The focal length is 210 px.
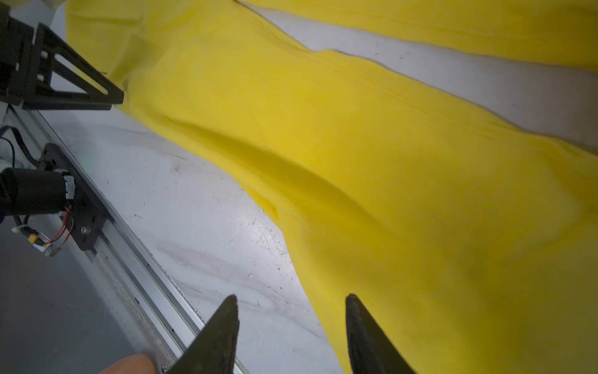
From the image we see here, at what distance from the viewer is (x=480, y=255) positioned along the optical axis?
151mm

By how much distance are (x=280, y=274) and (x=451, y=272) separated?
0.467ft

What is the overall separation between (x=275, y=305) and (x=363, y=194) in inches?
5.25

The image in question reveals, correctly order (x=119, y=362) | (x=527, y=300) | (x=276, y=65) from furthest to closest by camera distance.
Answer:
1. (x=119, y=362)
2. (x=276, y=65)
3. (x=527, y=300)

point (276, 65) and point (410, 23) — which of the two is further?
point (276, 65)

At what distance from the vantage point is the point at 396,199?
0.560ft

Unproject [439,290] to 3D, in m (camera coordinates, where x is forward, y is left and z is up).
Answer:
(0.158, -0.114, -0.074)

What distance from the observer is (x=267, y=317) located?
0.210 meters

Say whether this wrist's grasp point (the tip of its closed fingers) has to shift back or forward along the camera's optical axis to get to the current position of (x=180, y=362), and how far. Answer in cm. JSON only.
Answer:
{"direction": "back", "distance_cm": 3.4}

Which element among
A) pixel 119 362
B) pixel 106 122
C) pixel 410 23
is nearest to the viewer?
pixel 410 23

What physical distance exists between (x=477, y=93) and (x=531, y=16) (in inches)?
2.21

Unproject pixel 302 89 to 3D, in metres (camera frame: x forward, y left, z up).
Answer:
(0.202, -0.012, 0.087)

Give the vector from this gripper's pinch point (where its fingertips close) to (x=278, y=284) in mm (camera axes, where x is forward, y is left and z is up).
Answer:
(113, 11, -41)

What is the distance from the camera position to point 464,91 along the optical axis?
15.9 centimetres

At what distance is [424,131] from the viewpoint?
166 millimetres

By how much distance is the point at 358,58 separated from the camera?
7.32 inches

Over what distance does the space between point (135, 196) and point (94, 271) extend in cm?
13.2

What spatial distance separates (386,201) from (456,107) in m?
0.085

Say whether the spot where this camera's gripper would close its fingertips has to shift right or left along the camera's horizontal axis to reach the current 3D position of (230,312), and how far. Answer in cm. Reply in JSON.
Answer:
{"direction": "left", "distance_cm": 2.2}

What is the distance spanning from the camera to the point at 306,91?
20.0cm

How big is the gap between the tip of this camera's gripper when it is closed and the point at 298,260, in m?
0.095

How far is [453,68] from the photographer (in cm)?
16.2

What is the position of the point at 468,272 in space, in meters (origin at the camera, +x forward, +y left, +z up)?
(0.153, -0.132, -0.060)

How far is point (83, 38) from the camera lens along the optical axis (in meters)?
0.331

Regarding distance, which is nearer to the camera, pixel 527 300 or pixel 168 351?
pixel 527 300

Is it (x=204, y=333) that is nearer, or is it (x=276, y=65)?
(x=204, y=333)

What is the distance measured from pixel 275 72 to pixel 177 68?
0.138 metres
